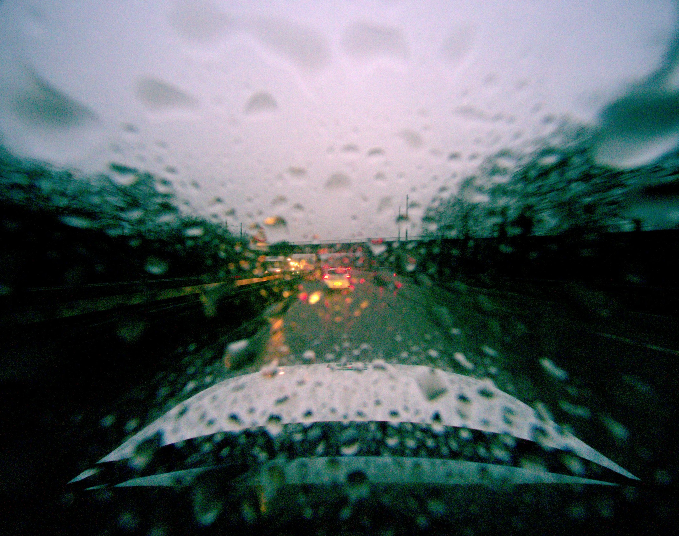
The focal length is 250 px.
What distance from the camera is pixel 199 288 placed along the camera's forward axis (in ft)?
22.8

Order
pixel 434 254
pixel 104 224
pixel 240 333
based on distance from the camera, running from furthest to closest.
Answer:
pixel 434 254 > pixel 104 224 > pixel 240 333

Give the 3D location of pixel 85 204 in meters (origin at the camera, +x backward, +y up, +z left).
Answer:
(-22.08, 5.30, 22.51)

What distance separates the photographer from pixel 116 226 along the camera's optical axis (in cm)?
2655

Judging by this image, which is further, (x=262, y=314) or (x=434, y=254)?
(x=434, y=254)

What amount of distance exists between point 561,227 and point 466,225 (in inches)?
618

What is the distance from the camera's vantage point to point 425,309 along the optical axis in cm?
873

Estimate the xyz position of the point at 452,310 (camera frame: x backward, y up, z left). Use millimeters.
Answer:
(-8618, -1465, -3651)

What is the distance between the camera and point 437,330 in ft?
19.8

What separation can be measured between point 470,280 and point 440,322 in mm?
17561

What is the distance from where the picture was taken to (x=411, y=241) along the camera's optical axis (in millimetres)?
47378

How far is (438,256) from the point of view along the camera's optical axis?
3311 cm

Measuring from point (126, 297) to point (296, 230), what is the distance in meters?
8.66

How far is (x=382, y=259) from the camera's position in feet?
70.5

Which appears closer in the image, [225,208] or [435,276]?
[225,208]

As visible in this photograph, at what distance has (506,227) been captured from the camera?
24.6 meters

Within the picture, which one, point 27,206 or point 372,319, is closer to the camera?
point 372,319

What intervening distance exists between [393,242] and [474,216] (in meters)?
22.2

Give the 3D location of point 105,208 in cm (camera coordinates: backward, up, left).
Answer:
(-2366, 535, 2224)

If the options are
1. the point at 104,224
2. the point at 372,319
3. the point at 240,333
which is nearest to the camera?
the point at 240,333

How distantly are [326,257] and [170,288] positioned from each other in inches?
379

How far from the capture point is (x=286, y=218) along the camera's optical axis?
488 inches

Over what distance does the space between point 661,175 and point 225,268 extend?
19.9 meters
